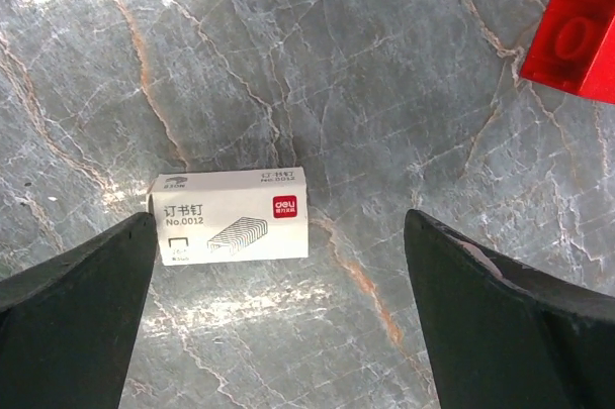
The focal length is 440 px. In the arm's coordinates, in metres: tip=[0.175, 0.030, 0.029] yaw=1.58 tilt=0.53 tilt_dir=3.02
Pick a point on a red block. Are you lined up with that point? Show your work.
Red block: at (608, 23)
Going straight down, the gripper lands at: (276, 218)
Offset right in the image ≈ 0.094 m
Offset up in the image ≈ 0.066 m
Image right, in the arm's axes = (cos(yaw), sin(yaw)) = (cos(1.58), sin(1.58)) = (-0.009, 1.000)
Image up, in the arm's axes = (-sin(yaw), cos(yaw)) = (-1.000, -0.009)
Move = offset right × image right + offset up × image up = 0.094 × (-0.009, 1.000) + 0.066 × (-1.000, -0.009) = (-0.067, 0.093) m
New position = tip + move = (0.175, 0.030) + (-0.067, 0.093) = (0.108, 0.123) m
Distance to move = √((-0.067)² + 0.093²) = 0.115 m
Lined up (within 0.02 m)? 0.115 ≥ 0.02, so no
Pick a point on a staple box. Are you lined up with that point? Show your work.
Staple box: at (230, 213)
Going straight down, the gripper lands at: (276, 218)
Offset right in the image ≈ -0.016 m
Offset up in the image ≈ 0.003 m
Image right, in the arm's axes = (cos(yaw), sin(yaw)) = (cos(1.58), sin(1.58)) = (-0.009, 1.000)
Image up, in the arm's axes = (-sin(yaw), cos(yaw)) = (-1.000, -0.009)
Move = offset right × image right + offset up × image up = -0.016 × (-0.009, 1.000) + 0.003 × (-1.000, -0.009) = (-0.003, -0.016) m
New position = tip + move = (0.175, 0.030) + (-0.003, -0.016) = (0.172, 0.014) m
Distance to move = √((-0.003)² + (-0.016)²) = 0.016 m
Lined up (within 0.02 m)? 0.016 < 0.02, so yes
